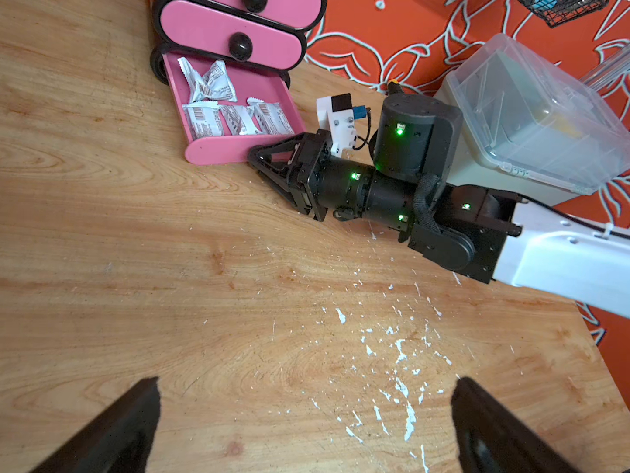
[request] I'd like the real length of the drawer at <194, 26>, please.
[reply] Approximately 18.8 cm
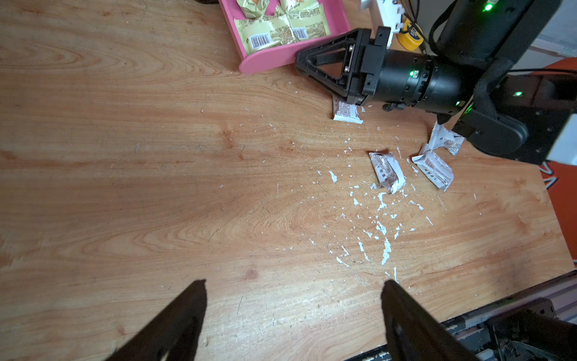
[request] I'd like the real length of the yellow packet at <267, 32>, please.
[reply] Approximately 7.1 cm
